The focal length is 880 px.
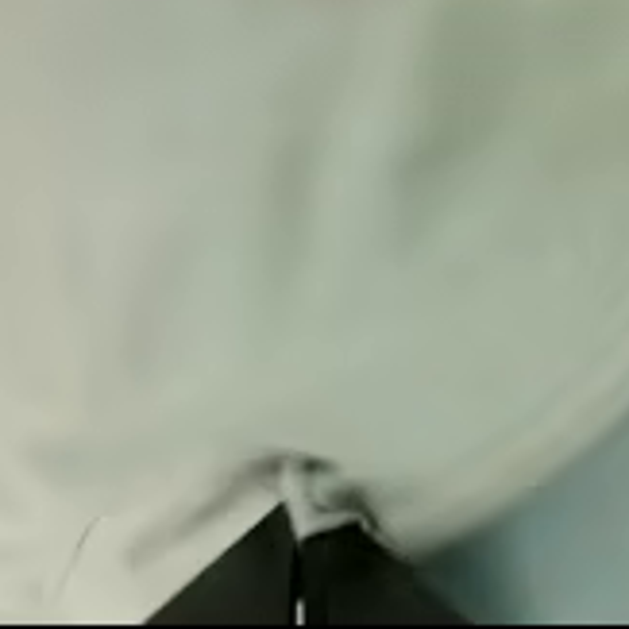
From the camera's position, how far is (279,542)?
164 mm

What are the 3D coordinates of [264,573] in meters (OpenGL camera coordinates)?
(-0.009, -0.044, -0.148)

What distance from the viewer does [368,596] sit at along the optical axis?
0.458 feet

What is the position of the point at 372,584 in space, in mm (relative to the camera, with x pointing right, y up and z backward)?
(9, -44, -144)

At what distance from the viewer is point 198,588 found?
14.1 centimetres

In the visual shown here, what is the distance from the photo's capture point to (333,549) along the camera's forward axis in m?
0.16

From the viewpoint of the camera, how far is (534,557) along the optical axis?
22.7cm

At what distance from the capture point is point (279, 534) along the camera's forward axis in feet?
0.55

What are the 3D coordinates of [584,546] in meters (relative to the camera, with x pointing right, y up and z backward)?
(0.067, -0.058, -0.221)

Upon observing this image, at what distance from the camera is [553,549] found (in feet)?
0.73

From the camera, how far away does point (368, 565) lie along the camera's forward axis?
0.15 metres

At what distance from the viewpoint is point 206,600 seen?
13.6 cm
